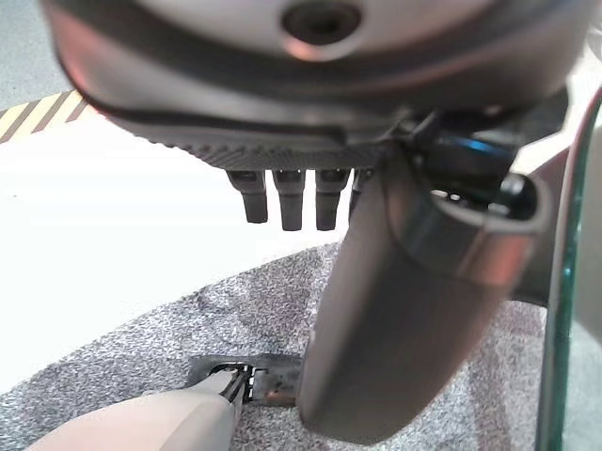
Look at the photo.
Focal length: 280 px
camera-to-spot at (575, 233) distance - 145 mm
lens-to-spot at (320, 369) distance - 67 mm
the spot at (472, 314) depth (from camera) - 50 mm
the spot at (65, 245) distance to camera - 440 mm
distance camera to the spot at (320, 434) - 81 mm
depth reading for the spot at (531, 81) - 49 mm
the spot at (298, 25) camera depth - 42 mm
